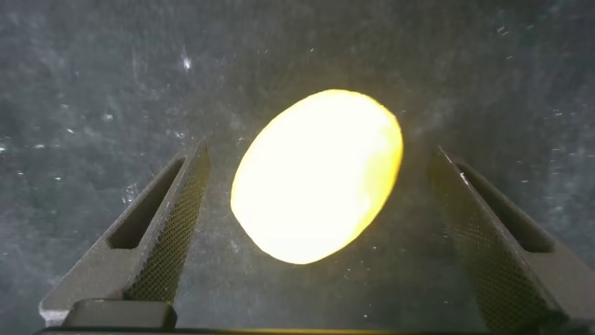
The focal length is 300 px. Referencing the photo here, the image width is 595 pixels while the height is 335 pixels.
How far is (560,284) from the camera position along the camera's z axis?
0.229 feet

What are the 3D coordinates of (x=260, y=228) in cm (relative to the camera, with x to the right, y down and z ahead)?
(-1.5, 2.4, 12.7)

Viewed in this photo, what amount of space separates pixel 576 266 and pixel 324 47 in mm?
121

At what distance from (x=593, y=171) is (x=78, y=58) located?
272 millimetres

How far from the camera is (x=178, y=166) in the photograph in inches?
4.40

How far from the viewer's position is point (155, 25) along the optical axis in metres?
0.142

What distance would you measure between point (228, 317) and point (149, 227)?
0.141 m

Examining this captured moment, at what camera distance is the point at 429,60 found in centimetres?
14.3

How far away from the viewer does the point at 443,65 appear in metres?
0.144

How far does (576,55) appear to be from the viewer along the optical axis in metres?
0.141

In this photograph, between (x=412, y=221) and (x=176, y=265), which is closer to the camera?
(x=176, y=265)

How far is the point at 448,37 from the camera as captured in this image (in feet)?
0.459

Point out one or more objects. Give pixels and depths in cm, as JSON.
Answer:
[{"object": "bench", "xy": [83, 84], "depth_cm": 15.2}, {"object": "lemon", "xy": [318, 174], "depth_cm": 11.8}]

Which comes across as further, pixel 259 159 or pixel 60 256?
pixel 60 256

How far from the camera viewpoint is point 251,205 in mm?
124

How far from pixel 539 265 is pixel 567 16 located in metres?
0.128

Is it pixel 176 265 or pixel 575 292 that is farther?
pixel 176 265

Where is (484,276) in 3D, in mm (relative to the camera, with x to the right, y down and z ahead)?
(57, 32, 90)
